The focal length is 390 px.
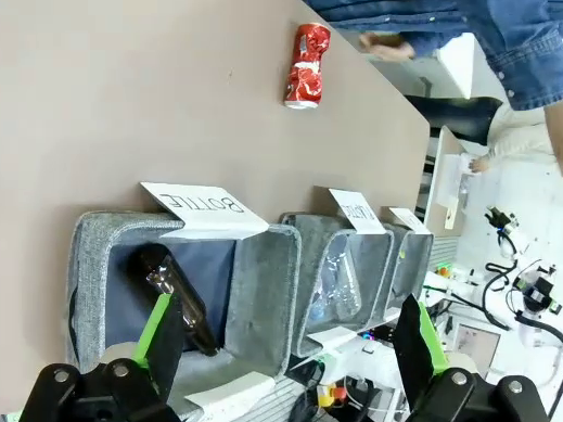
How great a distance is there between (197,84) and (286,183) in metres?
0.243

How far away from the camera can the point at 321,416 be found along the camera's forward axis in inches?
49.64

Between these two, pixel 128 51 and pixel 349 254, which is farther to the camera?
pixel 349 254

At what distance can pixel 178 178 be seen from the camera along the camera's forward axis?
1.521 ft

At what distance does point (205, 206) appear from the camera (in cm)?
43.8

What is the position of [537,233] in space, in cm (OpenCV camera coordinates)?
(233.3, 20.4, 305.5)

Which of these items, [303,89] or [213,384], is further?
[303,89]

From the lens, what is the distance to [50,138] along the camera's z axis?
326mm

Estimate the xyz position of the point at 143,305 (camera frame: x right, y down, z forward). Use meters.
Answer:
(-0.169, 0.117, 0.454)

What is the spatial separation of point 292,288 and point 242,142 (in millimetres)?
213

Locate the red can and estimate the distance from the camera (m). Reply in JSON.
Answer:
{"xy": [306, 64], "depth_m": 0.557}

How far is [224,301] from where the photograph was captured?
56.9 cm

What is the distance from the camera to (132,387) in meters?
0.090

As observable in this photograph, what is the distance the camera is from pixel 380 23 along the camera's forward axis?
676mm

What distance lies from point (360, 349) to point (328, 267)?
1.604 ft

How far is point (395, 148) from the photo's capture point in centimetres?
97.7

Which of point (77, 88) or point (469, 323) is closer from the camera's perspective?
point (77, 88)

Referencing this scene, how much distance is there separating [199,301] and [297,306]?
7.48 inches
